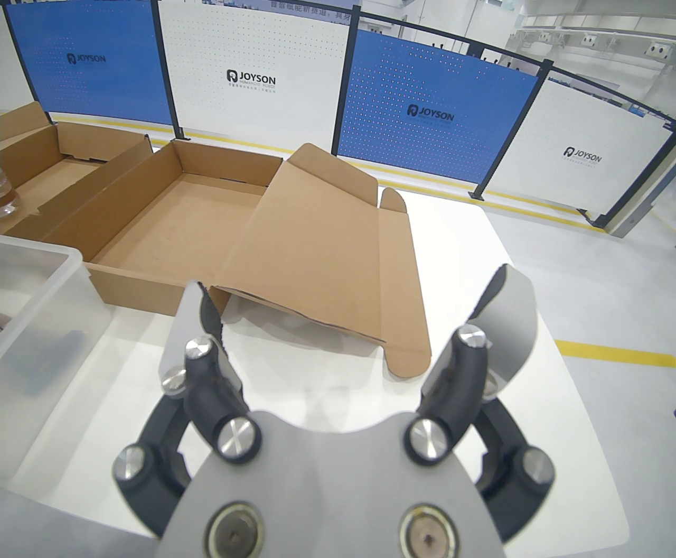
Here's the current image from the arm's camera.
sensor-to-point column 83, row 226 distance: 0.31 m
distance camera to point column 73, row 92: 2.09 m
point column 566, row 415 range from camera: 0.29 m
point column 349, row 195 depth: 0.50 m
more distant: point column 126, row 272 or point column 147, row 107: point column 147, row 107
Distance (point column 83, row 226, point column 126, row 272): 0.14 m
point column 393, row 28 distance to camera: 1.76 m
